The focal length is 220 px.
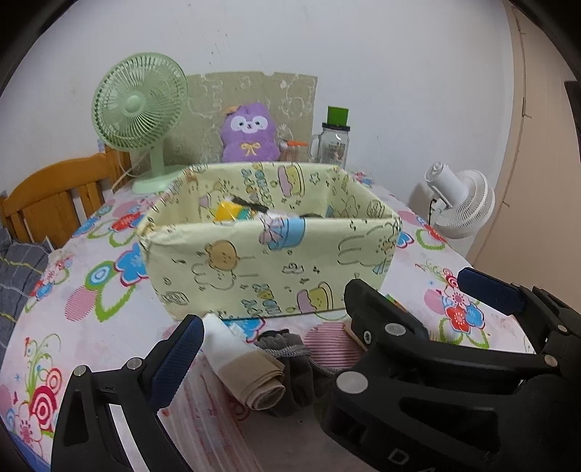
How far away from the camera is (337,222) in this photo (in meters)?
0.143

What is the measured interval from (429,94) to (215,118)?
0.739 metres

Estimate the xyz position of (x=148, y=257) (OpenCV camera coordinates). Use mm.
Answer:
(-95, 2, 125)

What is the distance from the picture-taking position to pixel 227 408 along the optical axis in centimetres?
11.8

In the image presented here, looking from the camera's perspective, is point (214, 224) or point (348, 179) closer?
point (214, 224)

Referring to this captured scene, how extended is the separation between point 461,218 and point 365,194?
61.8 cm

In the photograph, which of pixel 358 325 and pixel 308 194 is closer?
pixel 358 325

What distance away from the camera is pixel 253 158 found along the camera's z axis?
474 mm

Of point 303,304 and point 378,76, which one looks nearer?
point 303,304

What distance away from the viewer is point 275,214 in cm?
19.2

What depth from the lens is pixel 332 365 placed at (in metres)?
0.162

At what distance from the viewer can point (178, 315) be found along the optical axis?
17.0 cm

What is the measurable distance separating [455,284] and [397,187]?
24.26 inches

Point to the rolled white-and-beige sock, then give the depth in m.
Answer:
(241, 363), 0.114 m

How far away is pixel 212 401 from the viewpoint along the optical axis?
0.118 meters

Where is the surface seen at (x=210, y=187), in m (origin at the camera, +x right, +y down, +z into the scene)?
(-0.100, -0.081, 0.252)

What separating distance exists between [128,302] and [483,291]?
0.316 meters

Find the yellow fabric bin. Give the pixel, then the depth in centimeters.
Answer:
(254, 268), 14.9 centimeters

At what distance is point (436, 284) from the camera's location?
0.244 metres
